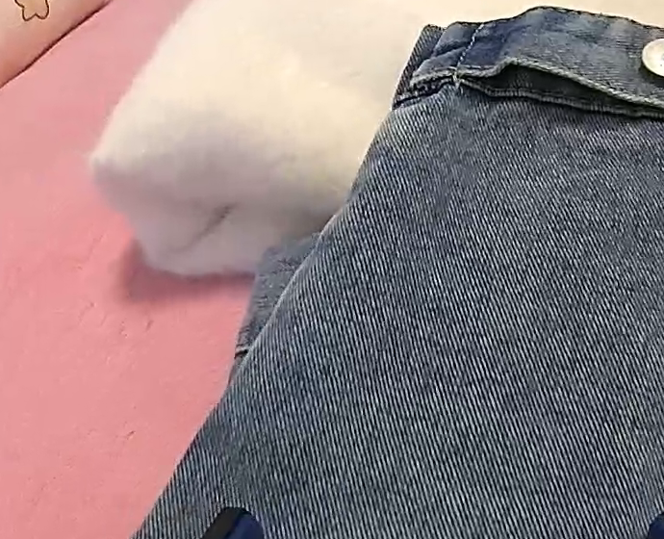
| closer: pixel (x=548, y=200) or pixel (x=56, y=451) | pixel (x=548, y=200) |
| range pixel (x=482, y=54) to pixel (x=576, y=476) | 0.117 meters |
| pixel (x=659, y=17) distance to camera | 0.173 meters |
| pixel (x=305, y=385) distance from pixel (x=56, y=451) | 0.121 meters |
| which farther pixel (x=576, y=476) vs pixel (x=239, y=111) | pixel (x=239, y=111) |
